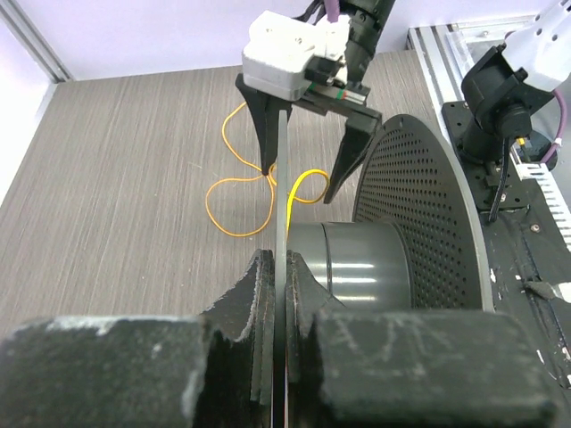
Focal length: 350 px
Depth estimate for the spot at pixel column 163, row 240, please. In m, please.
~0.493 metres
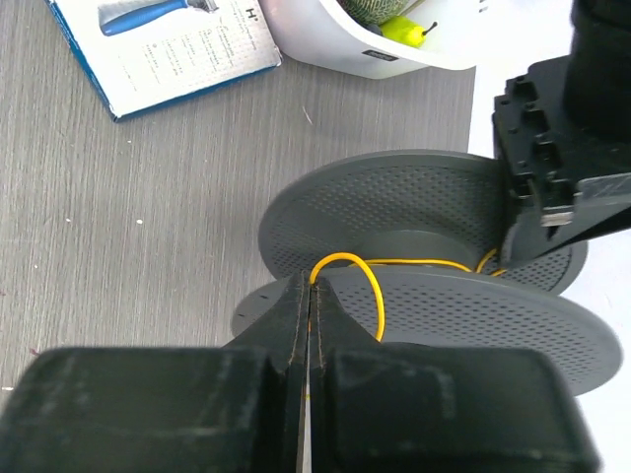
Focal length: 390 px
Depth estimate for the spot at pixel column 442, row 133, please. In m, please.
~0.630 metres
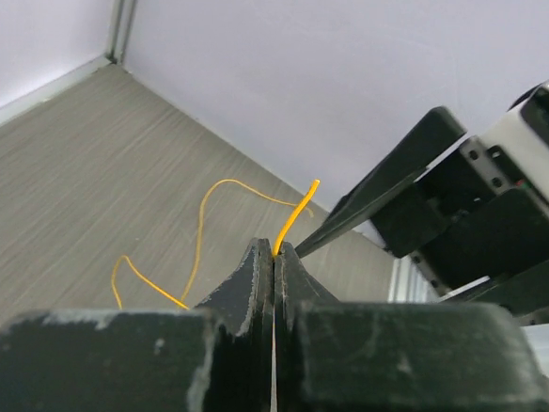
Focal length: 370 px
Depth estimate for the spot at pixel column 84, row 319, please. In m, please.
~0.034 metres
